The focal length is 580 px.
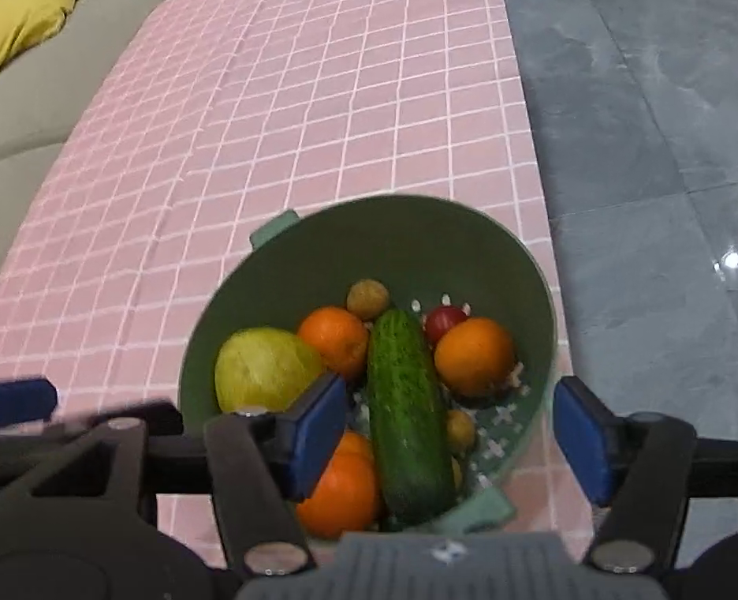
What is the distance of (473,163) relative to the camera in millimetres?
441

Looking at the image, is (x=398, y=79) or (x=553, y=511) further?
(x=398, y=79)

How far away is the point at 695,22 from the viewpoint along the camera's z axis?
1.068 metres

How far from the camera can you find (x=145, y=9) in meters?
1.042

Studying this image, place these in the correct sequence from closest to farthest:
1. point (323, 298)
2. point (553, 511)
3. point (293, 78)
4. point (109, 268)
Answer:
1. point (553, 511)
2. point (323, 298)
3. point (109, 268)
4. point (293, 78)

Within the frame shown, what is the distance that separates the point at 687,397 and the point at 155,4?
1187 mm

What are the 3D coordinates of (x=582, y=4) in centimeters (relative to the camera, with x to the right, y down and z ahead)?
(50.1, -71.1, 123.7)

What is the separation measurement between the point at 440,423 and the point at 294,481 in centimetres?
17.8

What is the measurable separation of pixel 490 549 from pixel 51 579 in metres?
0.048

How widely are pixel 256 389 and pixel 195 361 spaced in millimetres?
49

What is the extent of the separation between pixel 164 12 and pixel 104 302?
2.254ft

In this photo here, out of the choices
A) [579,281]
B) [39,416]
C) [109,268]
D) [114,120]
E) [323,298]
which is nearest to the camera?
[39,416]

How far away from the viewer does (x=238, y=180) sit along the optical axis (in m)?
0.532

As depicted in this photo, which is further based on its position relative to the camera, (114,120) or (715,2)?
(715,2)

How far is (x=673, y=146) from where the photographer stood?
0.894 metres

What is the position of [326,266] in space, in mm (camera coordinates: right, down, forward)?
(-26, -20, 358)

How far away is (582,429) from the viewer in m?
0.104

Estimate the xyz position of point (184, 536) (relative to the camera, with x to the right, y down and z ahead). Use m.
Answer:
(-0.120, 0.149, 0.343)

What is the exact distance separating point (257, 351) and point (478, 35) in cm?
41.8

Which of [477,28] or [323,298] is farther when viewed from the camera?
[477,28]

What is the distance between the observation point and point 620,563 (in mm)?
55

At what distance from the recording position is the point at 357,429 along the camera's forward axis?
0.345 meters

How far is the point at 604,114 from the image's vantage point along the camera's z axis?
3.269ft
